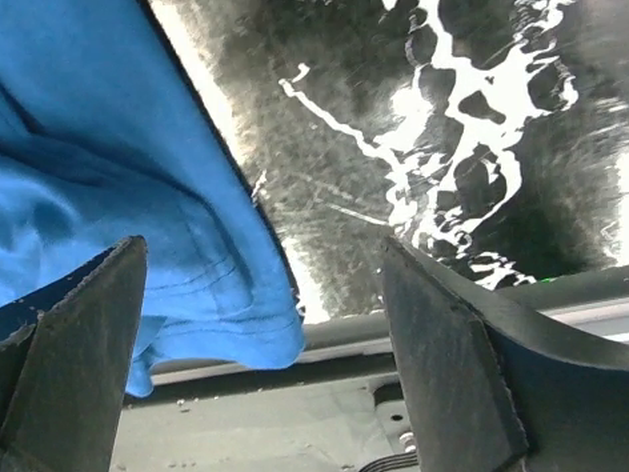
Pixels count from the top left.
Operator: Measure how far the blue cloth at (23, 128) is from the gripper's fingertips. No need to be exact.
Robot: 0.10 m
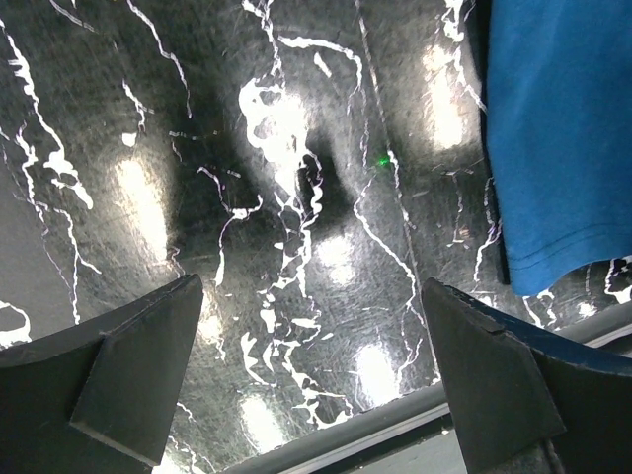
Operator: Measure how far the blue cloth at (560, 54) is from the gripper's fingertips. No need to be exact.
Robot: 0.17 m
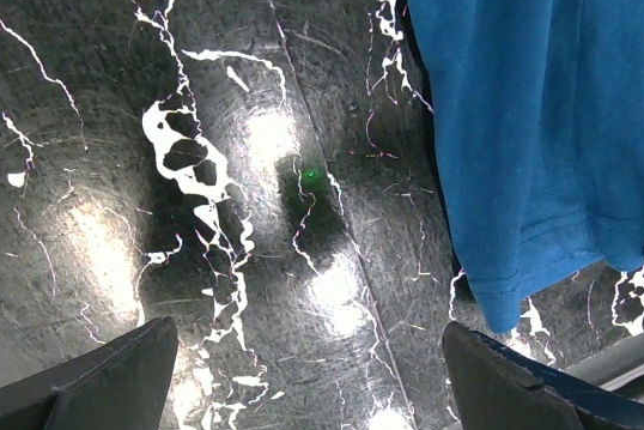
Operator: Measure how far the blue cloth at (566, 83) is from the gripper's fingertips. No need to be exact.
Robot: 0.15 m
